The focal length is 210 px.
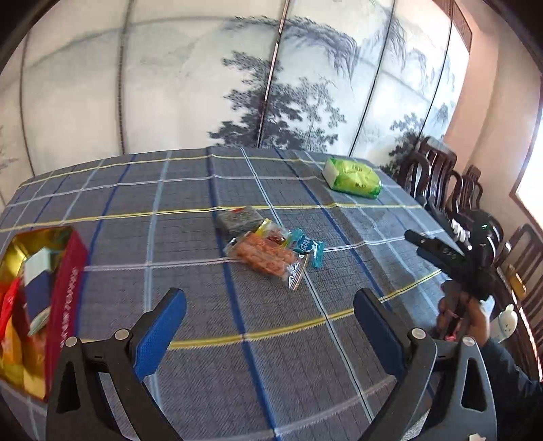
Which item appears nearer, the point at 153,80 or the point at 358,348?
the point at 358,348

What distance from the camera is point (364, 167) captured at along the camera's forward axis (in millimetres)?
487

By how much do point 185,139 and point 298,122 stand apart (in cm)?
42.3

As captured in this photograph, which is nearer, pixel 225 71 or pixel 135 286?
pixel 135 286

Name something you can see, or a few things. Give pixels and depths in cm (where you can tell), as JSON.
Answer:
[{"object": "grey packet", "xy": [239, 220], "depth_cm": 30.1}, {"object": "red box", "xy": [64, 288]}, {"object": "teal wrapped candy", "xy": [305, 249], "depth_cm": 28.8}, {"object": "painted folding screen", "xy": [272, 85], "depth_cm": 57.8}, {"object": "orange snack pack", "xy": [266, 258], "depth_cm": 26.0}, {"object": "grey-blue checked tablecloth", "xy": [204, 339], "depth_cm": 19.2}]

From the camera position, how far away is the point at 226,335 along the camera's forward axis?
0.201 metres

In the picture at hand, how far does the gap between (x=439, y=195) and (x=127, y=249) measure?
5.673ft

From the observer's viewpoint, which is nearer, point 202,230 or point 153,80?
point 202,230

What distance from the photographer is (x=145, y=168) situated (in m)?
0.415

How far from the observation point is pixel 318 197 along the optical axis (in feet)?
1.436

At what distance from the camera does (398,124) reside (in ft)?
2.860

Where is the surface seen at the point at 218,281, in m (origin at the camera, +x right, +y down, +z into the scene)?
(-0.065, 0.064, 0.249)

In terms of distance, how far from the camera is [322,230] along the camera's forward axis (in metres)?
0.361

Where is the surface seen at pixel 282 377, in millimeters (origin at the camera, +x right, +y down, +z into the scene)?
(13, 150, 175)

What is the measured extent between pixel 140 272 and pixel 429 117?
1516 mm

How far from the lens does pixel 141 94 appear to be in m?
0.463

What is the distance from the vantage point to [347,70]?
0.606m

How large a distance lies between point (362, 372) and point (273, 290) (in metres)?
0.154
